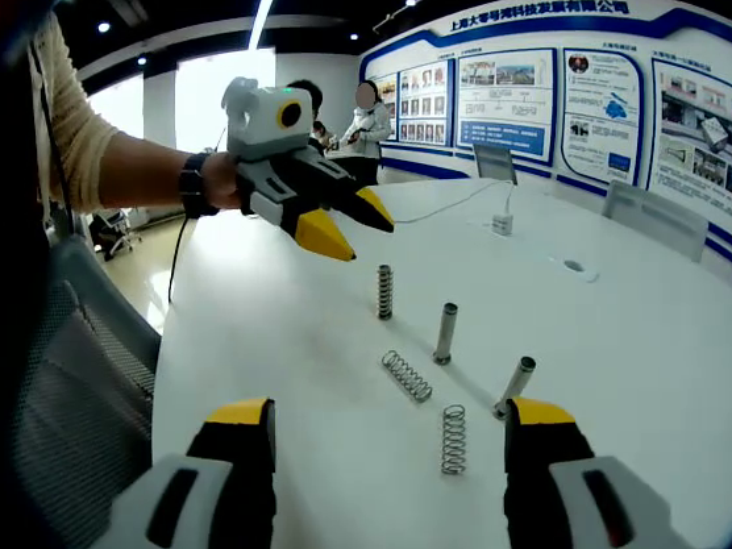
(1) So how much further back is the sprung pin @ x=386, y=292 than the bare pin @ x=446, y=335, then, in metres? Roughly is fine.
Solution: around 0.06 m
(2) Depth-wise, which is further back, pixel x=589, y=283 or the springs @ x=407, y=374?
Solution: pixel x=589, y=283
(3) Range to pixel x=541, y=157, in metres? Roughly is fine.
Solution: around 1.82 m
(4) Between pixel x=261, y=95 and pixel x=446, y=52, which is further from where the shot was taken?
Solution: pixel x=446, y=52
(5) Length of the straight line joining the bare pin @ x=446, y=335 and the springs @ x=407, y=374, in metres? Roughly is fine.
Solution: around 0.05 m
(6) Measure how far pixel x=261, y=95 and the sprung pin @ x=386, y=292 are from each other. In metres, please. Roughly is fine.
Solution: around 0.22 m
